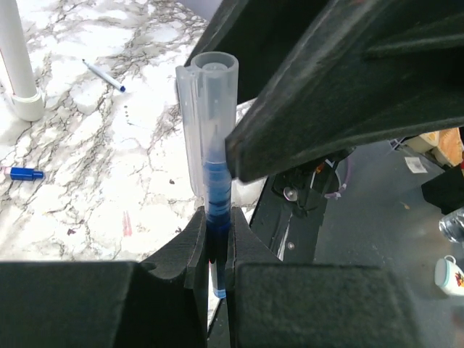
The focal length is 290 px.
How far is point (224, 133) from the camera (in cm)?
8.1
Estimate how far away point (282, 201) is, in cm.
51.1
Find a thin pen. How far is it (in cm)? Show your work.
Location: (102, 75)
Edge pixels: (82, 60), (124, 91)
Span in the image = √((124 − 82)² + (91 − 60)²) = 52 px
Physical span ≈ 8.9 cm
Depth = focal length × physical span ÷ span in the image = 290 × 8.9 ÷ 52 = 49.6 cm
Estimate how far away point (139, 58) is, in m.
0.55
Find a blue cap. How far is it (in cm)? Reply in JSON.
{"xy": [23, 174], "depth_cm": 34.9}
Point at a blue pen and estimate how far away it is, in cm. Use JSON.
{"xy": [217, 189], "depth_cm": 9.8}
